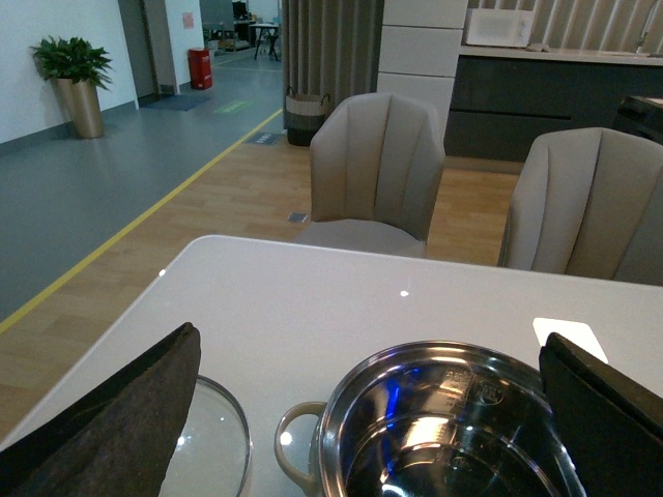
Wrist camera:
Give the pixel coordinates of a pot.
(445, 357)
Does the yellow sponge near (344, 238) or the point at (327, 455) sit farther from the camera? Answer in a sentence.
I'd need a view that shows the yellow sponge, and this one doesn't.
